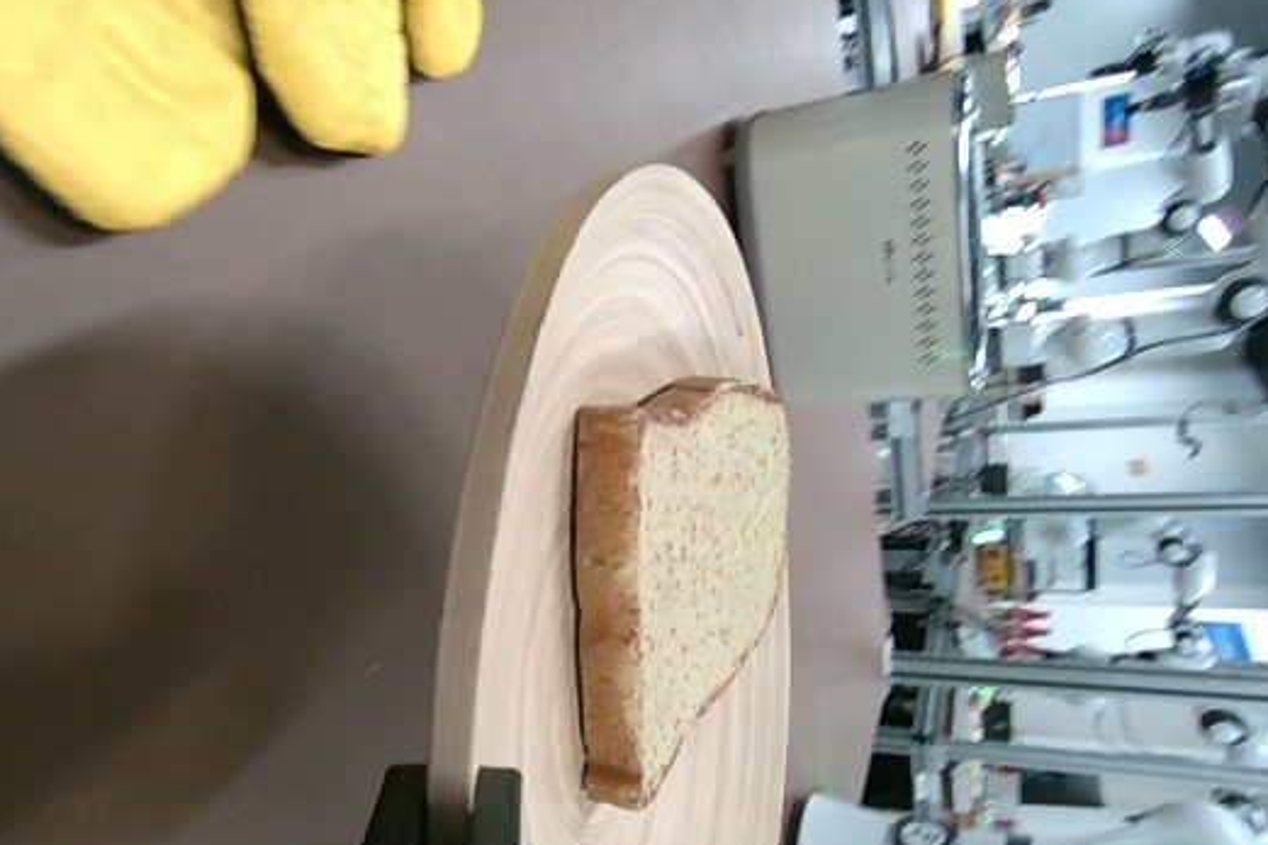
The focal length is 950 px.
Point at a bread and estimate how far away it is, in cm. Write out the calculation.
Pixel: (682, 473)
Edges: (674, 755), (684, 380)
Size in the image = sqrt((684 - 674)**2 + (755 - 380)**2) = 375 px
True size ~ 9.5 cm
Distance from the camera = focal length * true size / size in the image = 950 * 9.5 / 375 = 24.1 cm
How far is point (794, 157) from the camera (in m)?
0.721
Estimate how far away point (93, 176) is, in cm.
22.6
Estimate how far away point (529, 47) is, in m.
0.465
